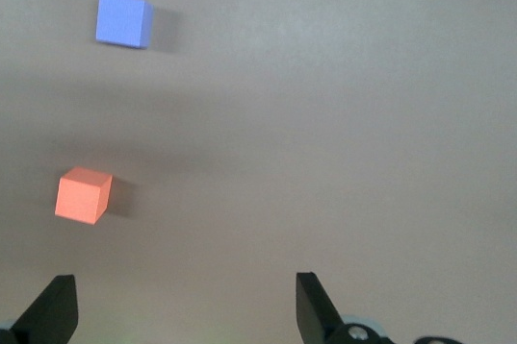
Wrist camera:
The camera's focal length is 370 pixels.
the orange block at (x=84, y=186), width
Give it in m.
0.074 m

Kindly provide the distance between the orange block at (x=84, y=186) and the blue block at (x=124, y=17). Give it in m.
0.248 m

